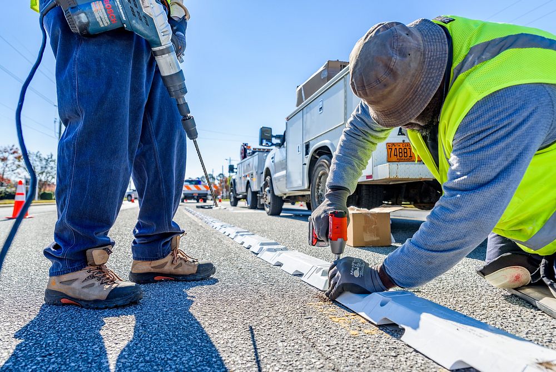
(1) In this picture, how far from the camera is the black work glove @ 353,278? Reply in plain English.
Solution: The camera is 1.25 metres from the black work glove @ 353,278.
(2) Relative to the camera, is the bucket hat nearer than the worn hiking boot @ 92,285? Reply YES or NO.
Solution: YES
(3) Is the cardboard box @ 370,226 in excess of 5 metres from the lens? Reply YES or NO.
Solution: NO
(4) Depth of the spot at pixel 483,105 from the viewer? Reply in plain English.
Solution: I'd say 1.00 metres.
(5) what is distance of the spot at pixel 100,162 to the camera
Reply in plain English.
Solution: It's about 1.31 metres away.
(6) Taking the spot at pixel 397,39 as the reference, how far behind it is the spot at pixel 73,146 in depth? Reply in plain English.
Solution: Roughly 0.24 metres.
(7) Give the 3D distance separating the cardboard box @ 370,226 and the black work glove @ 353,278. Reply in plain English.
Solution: Best guess: 1.36 metres.
